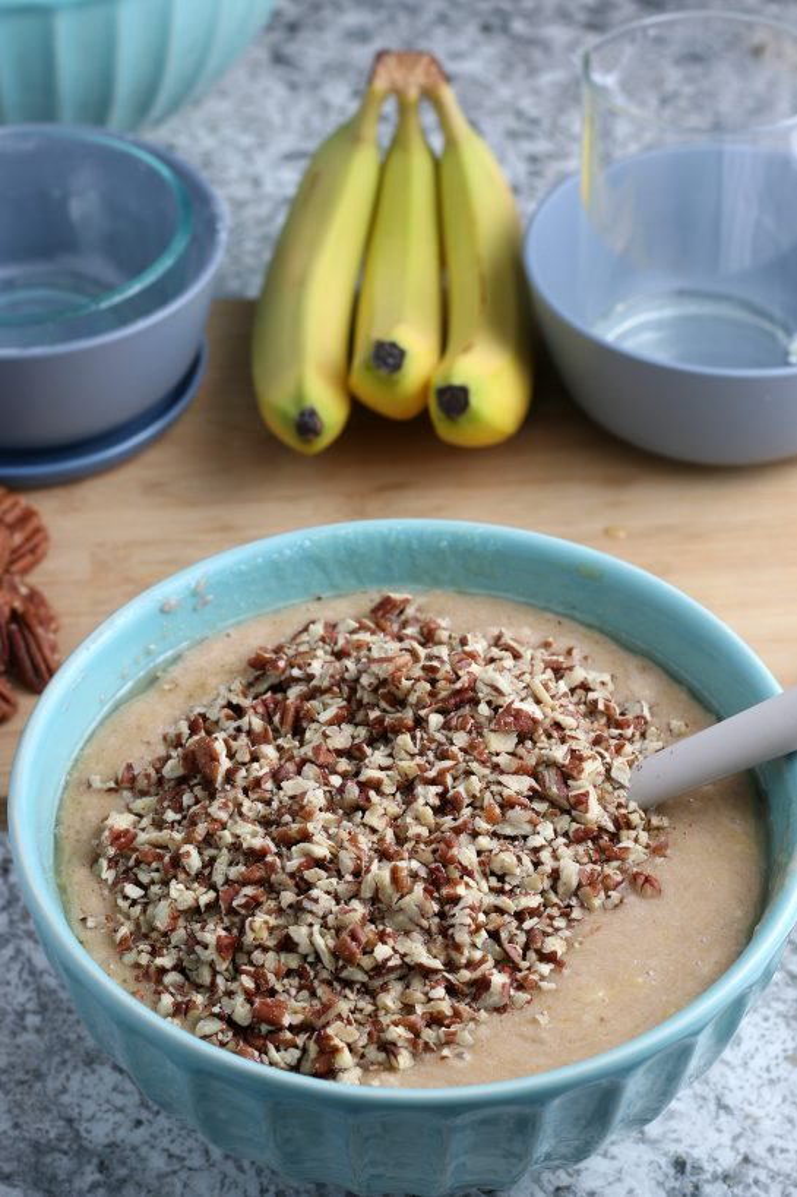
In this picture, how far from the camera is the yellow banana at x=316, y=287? 102.2 cm, roughly.
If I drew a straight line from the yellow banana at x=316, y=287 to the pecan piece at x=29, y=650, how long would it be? Close to 20.2 cm.
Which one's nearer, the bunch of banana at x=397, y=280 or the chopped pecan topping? Looks like the chopped pecan topping.
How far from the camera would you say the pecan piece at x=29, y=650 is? It's roughly 92.9 cm from the lens.
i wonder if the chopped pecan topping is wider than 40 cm No.
